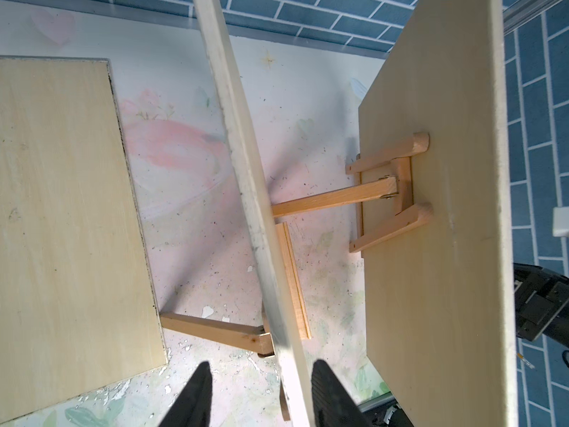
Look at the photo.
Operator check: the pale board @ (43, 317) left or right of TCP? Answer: Left, I think.
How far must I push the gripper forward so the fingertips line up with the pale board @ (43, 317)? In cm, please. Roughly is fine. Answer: Around 18cm to go.
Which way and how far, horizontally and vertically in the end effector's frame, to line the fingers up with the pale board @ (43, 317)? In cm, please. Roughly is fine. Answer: The gripper should go 30cm to the left and 16cm down.
